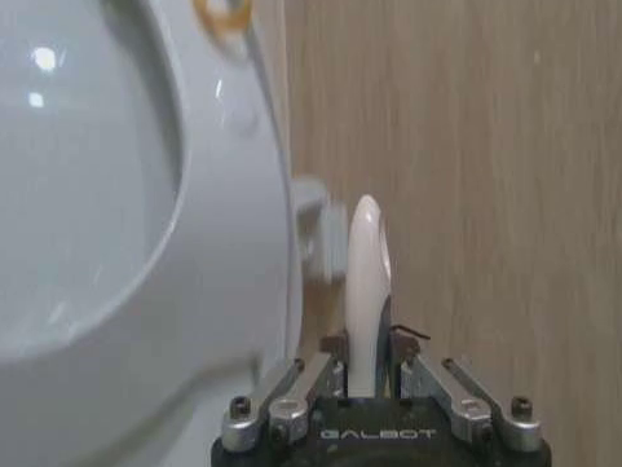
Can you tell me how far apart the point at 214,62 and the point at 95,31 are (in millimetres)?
102

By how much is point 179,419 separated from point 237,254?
0.096 metres

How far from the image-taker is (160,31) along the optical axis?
34.7 centimetres

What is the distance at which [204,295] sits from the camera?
1.034 ft

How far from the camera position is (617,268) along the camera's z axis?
1.347ft

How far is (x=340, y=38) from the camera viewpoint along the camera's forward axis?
2.417ft

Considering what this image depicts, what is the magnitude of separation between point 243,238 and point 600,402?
1.291 ft

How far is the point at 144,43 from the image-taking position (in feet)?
1.204

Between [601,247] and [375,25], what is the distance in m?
0.421

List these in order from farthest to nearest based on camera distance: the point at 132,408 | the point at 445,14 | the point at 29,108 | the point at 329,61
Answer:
the point at 329,61, the point at 445,14, the point at 29,108, the point at 132,408

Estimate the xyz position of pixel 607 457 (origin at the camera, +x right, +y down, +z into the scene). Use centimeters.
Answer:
(31.1, 17.7, 41.6)

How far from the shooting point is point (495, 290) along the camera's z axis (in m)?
0.513

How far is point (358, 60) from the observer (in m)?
0.703

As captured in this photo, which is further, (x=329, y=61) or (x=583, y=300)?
(x=329, y=61)

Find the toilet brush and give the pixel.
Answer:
[365,291]

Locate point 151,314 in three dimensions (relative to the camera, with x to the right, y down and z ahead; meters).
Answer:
(-0.105, 0.040, 0.289)

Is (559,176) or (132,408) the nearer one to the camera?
(132,408)

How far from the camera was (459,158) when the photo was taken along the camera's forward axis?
1.820ft
